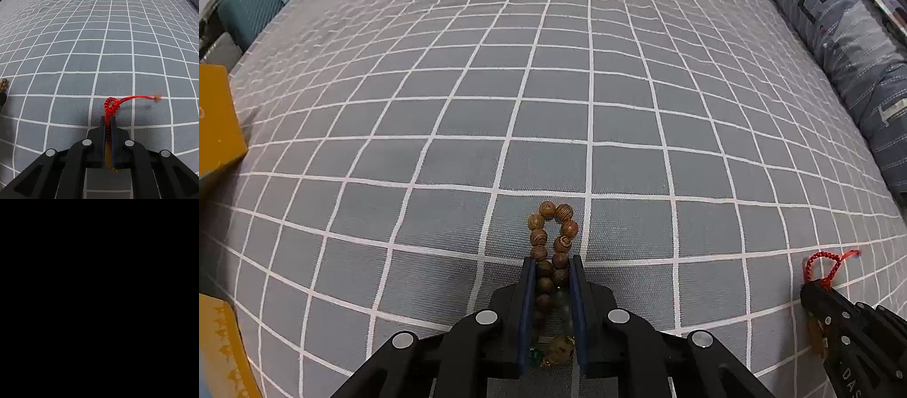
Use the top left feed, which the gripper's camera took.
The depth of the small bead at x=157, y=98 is 13 centimeters.
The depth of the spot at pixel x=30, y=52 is 19 centimeters.
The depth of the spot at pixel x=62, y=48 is 18 centimeters.
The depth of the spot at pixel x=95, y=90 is 14 centimeters.
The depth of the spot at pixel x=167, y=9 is 25 centimeters.
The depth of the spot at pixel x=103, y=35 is 19 centimeters.
